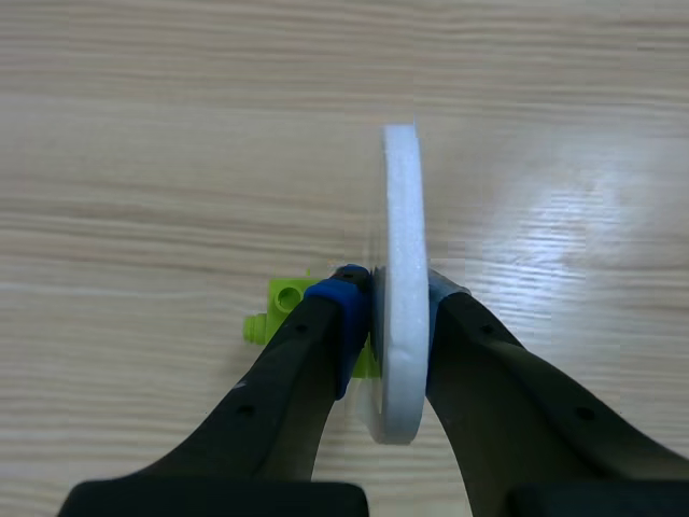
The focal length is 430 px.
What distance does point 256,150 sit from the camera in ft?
0.674

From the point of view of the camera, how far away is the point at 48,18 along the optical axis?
23.7 cm

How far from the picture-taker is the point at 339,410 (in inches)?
6.59

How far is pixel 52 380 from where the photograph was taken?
175 millimetres

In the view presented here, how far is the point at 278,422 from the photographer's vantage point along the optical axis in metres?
0.065

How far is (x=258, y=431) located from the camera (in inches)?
2.49

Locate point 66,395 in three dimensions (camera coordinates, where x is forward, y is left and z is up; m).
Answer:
(0.173, 0.117, -0.054)

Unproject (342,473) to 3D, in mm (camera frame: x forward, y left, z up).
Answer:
(160, 2, -79)

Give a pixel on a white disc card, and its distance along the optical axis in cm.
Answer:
[402, 270], 8.3 cm

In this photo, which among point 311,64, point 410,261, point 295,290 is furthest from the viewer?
point 311,64

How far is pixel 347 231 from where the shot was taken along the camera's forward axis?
0.625ft

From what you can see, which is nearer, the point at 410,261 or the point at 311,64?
the point at 410,261

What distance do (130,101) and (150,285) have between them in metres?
0.102

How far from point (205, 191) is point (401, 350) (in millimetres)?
151

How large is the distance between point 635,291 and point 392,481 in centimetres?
12.7

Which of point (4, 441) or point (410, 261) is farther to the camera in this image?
point (4, 441)

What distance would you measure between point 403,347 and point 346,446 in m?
0.098

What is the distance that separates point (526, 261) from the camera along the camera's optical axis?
183 mm
